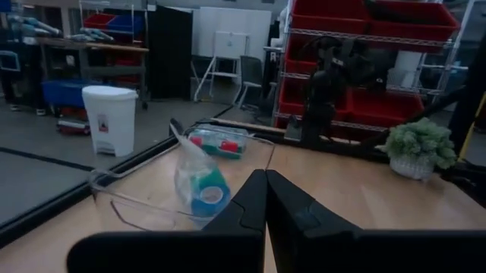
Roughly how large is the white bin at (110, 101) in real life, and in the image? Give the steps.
Physical size ≈ 64.0 cm
Opposite edges: (105, 152), (110, 86)
Size in the image = √((110 - 105)² + (152 - 86)²) = 66 px
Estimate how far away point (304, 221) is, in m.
0.062
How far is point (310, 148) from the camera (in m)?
0.748
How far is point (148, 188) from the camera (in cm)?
45.7
